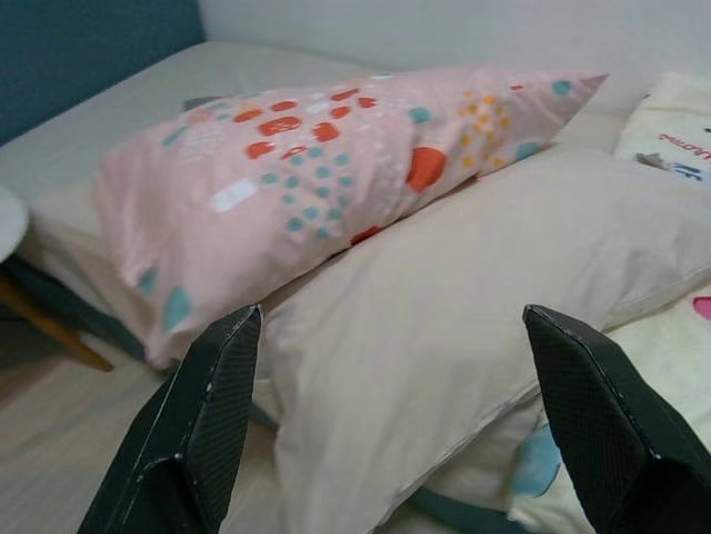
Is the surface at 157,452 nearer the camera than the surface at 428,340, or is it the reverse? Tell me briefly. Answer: The surface at 157,452 is nearer the lens.
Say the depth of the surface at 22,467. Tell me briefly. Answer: It's 36.1 in away.
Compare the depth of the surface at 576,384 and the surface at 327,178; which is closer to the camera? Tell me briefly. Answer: The closer one is the surface at 576,384.
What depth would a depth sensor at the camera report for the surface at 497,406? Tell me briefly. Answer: Roughly 16.9 in from the viewpoint.
